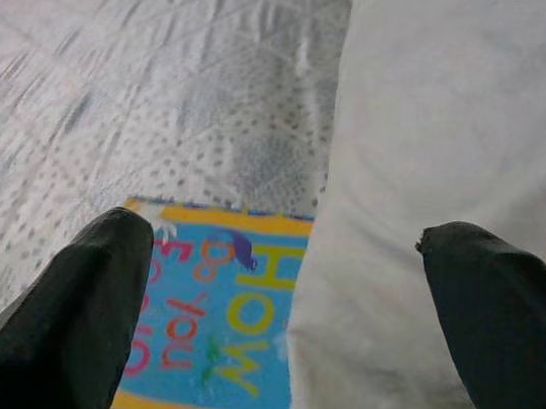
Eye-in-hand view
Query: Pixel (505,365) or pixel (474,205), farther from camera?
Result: Pixel (474,205)
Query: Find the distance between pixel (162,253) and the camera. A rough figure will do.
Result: 0.31 m
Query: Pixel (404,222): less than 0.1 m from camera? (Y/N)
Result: N
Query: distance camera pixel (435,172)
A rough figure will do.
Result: 0.19 m
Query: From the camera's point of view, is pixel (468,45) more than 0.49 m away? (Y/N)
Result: N
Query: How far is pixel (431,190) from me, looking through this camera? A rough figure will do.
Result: 0.19 m
